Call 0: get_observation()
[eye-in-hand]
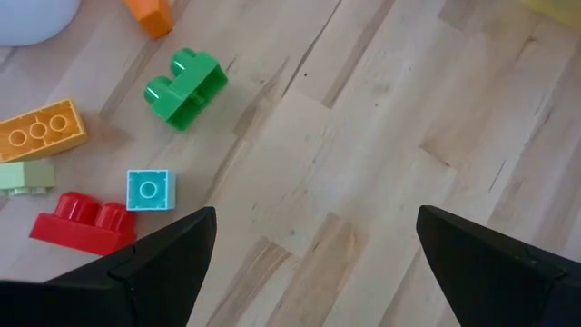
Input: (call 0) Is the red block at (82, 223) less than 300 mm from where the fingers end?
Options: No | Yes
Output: Yes
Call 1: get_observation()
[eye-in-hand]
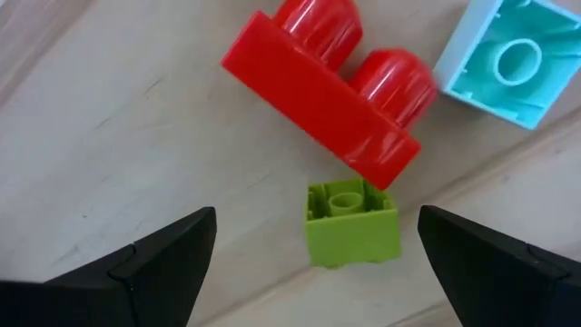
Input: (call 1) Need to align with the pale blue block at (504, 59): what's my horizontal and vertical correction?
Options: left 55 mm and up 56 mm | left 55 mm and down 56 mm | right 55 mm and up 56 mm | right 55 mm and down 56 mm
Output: right 55 mm and up 56 mm
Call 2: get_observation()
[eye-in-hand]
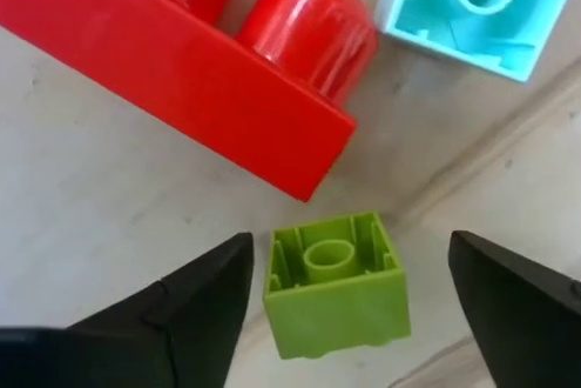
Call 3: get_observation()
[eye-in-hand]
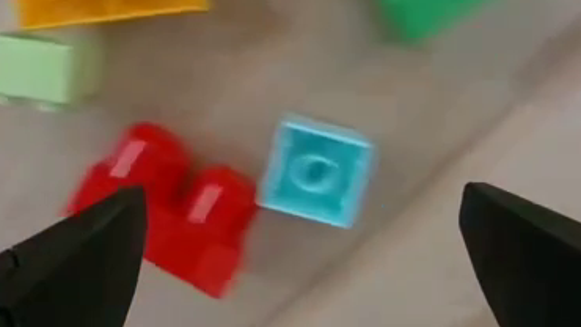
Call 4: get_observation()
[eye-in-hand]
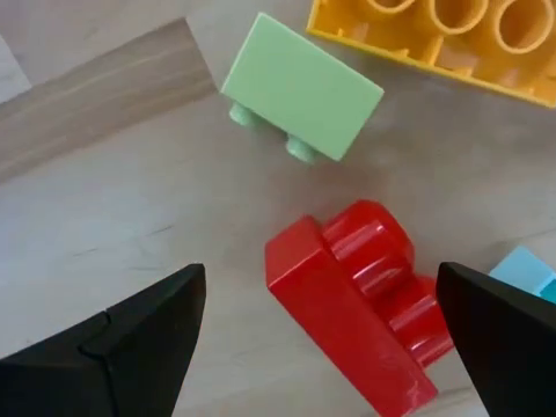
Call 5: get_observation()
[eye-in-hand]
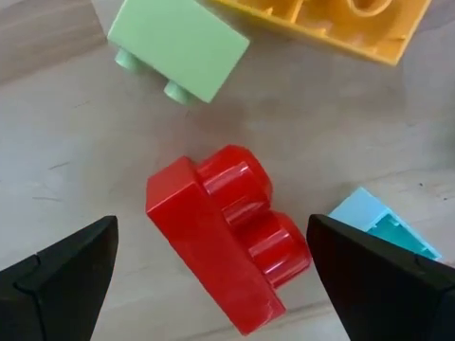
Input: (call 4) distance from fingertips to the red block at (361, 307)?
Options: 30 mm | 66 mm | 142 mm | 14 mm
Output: 14 mm
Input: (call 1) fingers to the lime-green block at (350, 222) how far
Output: 14 mm
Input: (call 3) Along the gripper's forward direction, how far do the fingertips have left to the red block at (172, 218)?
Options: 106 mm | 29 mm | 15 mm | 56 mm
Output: 56 mm
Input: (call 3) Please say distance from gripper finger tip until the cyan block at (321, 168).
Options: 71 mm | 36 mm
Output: 71 mm
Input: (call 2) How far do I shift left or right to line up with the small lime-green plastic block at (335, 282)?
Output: Left 7 mm
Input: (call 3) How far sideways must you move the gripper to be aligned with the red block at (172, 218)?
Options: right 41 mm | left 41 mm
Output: left 41 mm
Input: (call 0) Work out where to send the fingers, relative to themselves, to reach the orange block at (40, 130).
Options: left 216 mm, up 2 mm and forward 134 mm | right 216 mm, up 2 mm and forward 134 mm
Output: left 216 mm, up 2 mm and forward 134 mm
